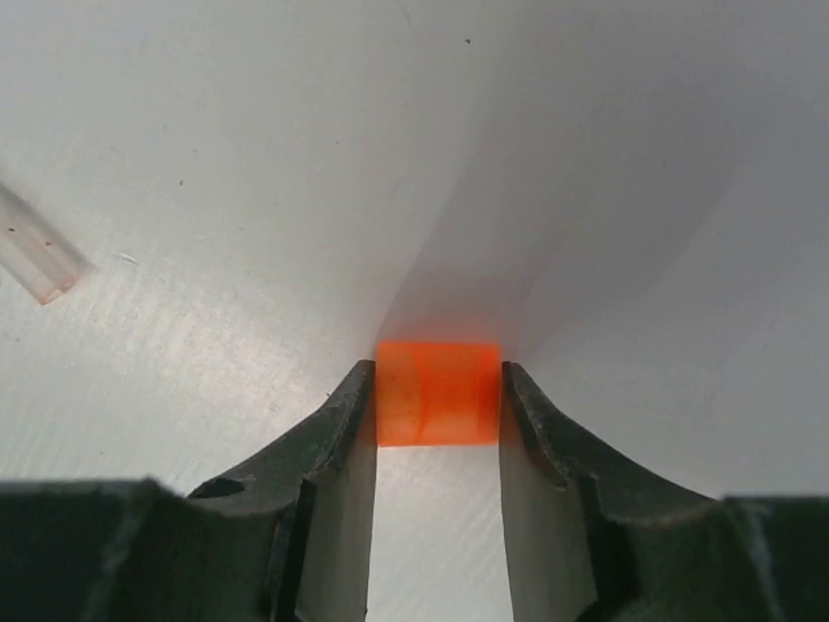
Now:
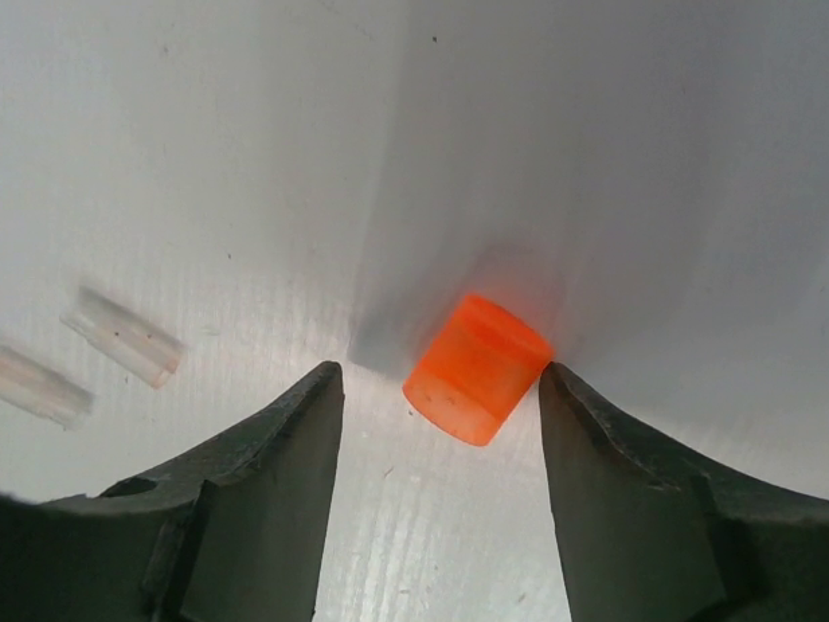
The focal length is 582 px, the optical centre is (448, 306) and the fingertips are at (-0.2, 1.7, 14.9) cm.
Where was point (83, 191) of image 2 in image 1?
[20, 58]
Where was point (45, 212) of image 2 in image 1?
out of view
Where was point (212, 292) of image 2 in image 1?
[146, 215]
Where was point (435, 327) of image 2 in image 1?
[388, 318]
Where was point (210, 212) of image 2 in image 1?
[173, 131]
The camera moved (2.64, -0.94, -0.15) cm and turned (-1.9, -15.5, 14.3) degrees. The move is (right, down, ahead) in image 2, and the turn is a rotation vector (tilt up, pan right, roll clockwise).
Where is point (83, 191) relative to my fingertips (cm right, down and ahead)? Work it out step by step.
Same point in image 1: (20, 58)
Lens distortion: small
Without the rotation = (20, 58) rotated by (1.9, 15.5, -14.3) degrees = (182, 154)
Shift in x = 182 - 83 = 99 px
Pixels from centre = 182 - 448 = -266 px
Depth = (focal length * move right - pixels from centre * move ahead) / shift = (582 * 2.64 - (-266) * (-0.15)) / 99 = (1536.48 - 39.9) / 99 = 1496.58 / 99 = 15.1 cm
Right of the camera = (x - centre x) * depth / focal length = (83 - 448) * 15.1 / 582 = -9.5 cm
Down from the camera = (y - centre y) * depth / focal length = (191 - 306) * 15.1 / 582 = -3.0 cm
From the fingertips = (right, down, depth) - fingertips = (-9.5, -3.0, 15.1) - (-0.2, 1.7, 14.9) = (-9.3, -4.7, 0.2) cm
Is that point where the fingertips would close? no
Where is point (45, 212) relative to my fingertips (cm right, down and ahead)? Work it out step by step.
Same point in image 1: out of view, so can't triangulate
Depth ~ 16.0 cm
Right of the camera = (x - centre x) * depth / focal length = (45 - 448) * 16.0 / 582 = -11.1 cm
Down from the camera = (y - centre y) * depth / focal length = (212 - 306) * 16.0 / 582 = -2.6 cm
From the fingertips = (right, down, depth) - fingertips = (-11.1, -2.6, 16.0) - (-0.2, 1.7, 14.9) = (-10.9, -4.3, 1.1) cm
Is that point where the fingertips would close? no
